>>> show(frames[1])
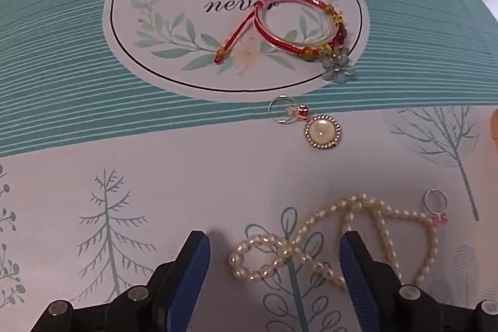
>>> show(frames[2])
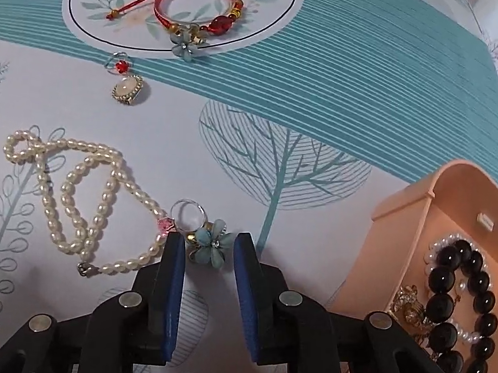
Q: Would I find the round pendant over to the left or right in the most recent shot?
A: Left.
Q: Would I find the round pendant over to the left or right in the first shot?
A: Right.
